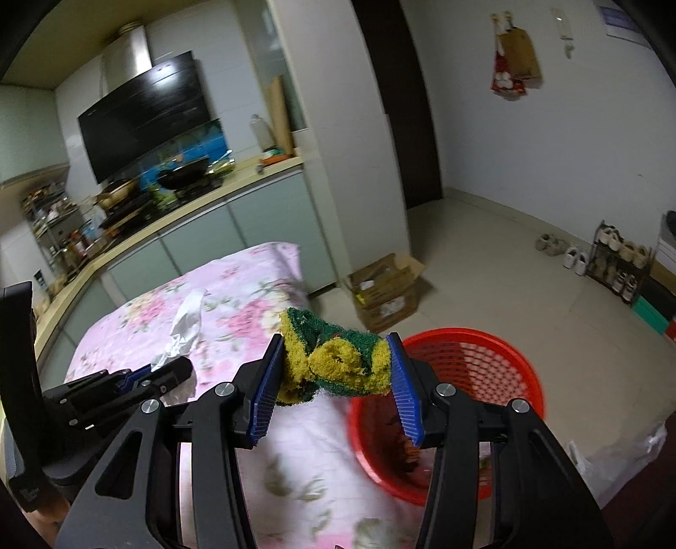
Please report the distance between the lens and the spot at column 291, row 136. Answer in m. 1.041 m.
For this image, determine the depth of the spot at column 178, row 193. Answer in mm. 1186 mm.
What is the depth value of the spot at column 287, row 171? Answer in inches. 43.4 in.
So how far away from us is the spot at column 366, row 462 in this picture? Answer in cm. 18.9 cm.
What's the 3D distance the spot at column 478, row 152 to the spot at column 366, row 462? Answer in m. 2.152 m.
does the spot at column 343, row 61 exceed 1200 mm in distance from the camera Nope.
